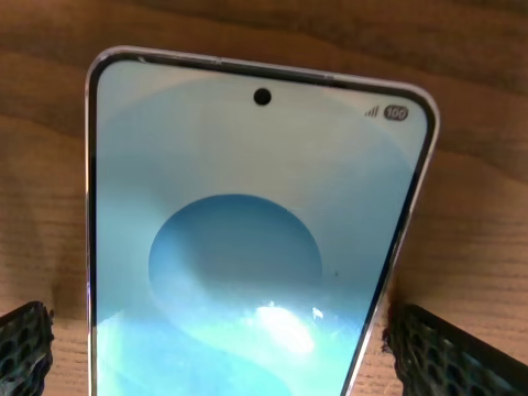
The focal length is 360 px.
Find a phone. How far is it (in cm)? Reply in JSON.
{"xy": [256, 158], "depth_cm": 7.7}
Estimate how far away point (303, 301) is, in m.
0.088
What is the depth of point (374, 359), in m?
0.100
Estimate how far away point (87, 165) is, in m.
0.081
